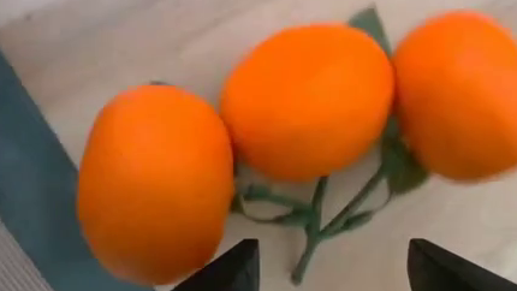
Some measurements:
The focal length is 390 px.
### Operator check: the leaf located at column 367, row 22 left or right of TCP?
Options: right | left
right

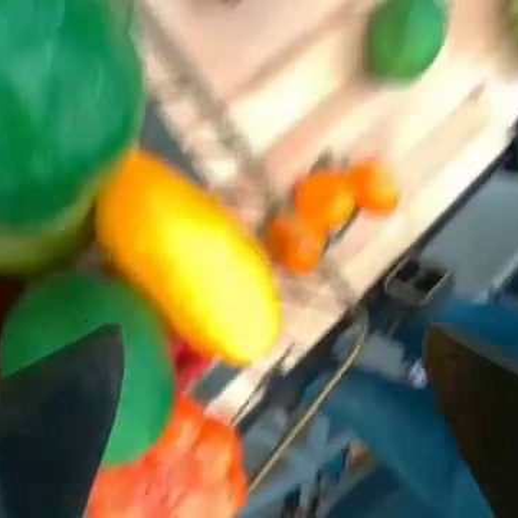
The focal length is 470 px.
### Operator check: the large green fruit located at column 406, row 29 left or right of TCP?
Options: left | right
right

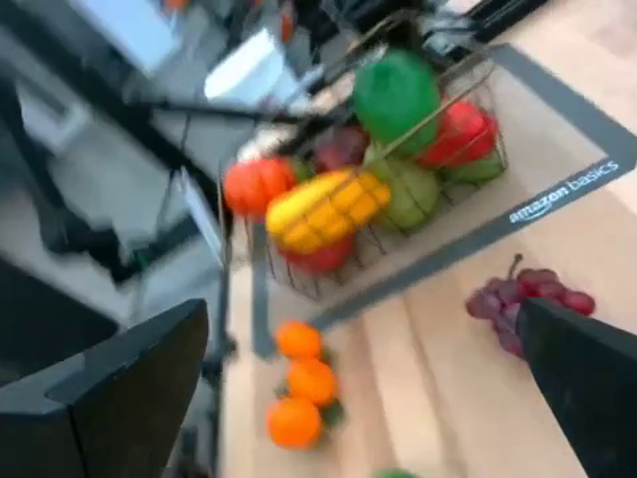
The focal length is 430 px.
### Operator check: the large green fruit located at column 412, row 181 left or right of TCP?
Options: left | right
right

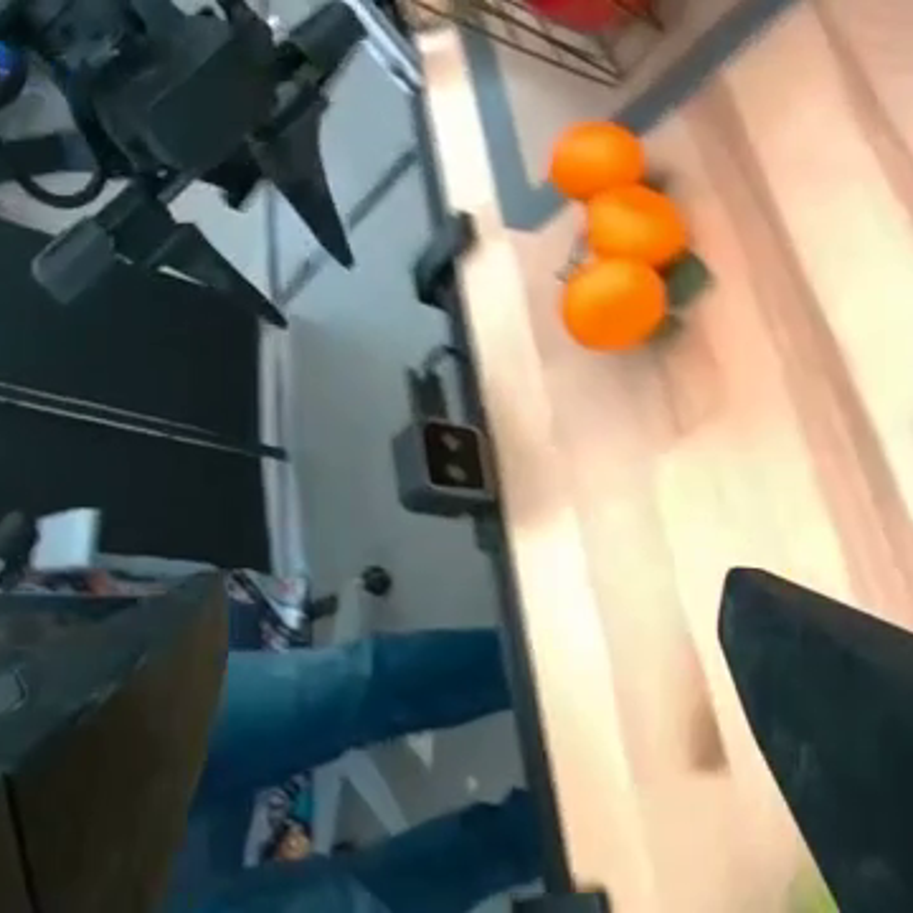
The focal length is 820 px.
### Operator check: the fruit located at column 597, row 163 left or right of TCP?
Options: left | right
right

